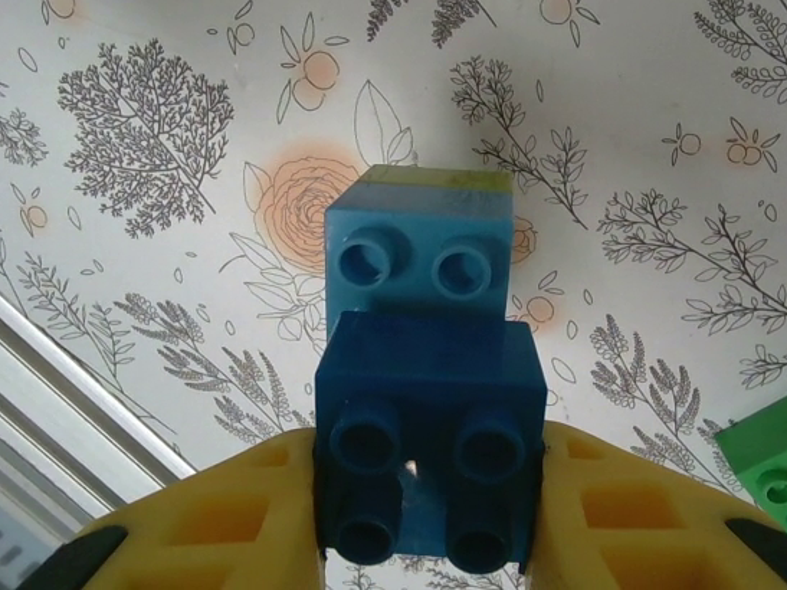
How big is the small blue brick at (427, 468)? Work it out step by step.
True span ≈ 3.5 cm
Endpoints: (424, 554), (433, 317)
Span in the image = √((433 − 424)² + (554 − 317)²) = 237 px
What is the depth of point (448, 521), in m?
0.078
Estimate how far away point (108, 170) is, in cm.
18.2
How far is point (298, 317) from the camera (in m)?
0.189
